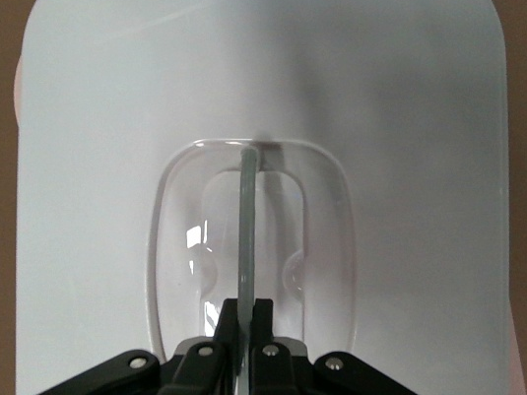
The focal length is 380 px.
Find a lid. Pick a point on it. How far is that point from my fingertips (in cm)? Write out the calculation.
Where the fingertips would meet: pixel (247, 322), depth ≈ 16.4 cm
Lid: pixel (82, 185), depth ≈ 21.8 cm
Ahead = object depth - fingertip depth = 21.8 - 16.4 = 5.4 cm
Right of the fingertips ≈ -9.8 cm
Down from the fingertips ≈ -5.8 cm
Straight-line distance = sqrt(ahead^2 + right^2 + down^2) = sqrt(5.4^2 + (-9.8)^2 + (-5.8)^2) = 12.6 cm
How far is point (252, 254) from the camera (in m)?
0.176
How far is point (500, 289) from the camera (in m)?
0.199
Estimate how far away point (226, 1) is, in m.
0.203
